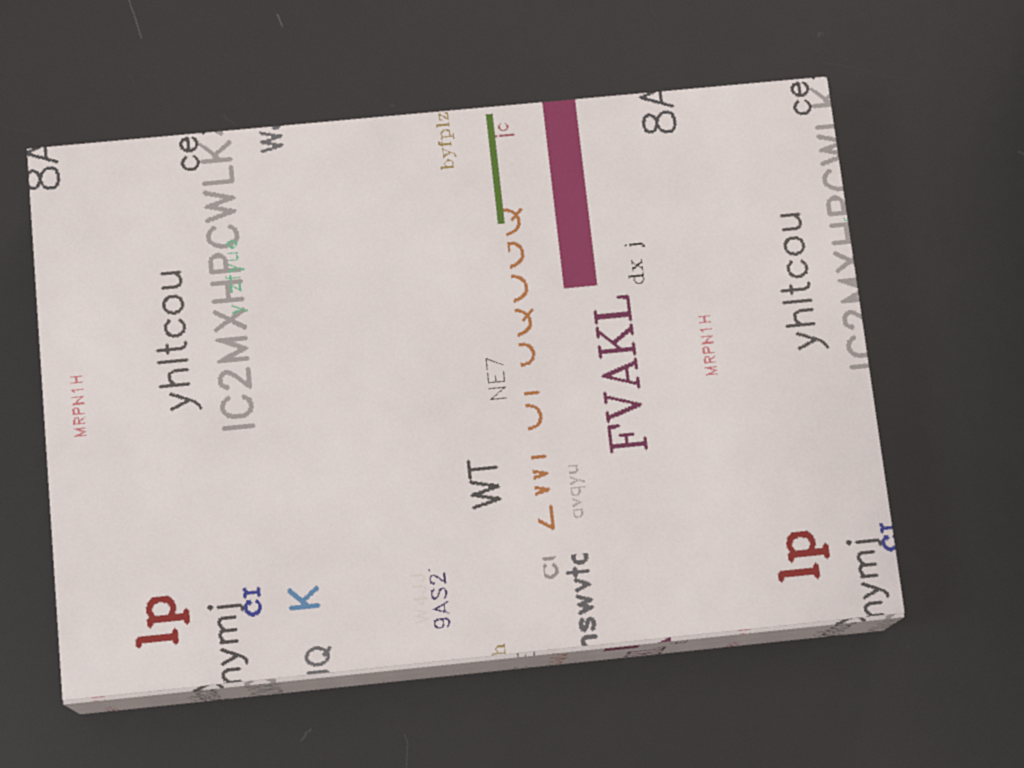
The range from the camera to the book located at (454, 394) is 59.5 centimeters.
The distance from the spot at pixel (853, 593) to the book located at (454, 394) is 11.3 centimeters.
The estimated depth of the spot at pixel (641, 524) from the camera is 59.0 centimeters.
A string stretched from the spot at pixel (155, 219) to the spot at pixel (316, 347) would measure 5.4 centimeters.
The distance from the camera to the spot at pixel (406, 289) is 60.1 centimeters.
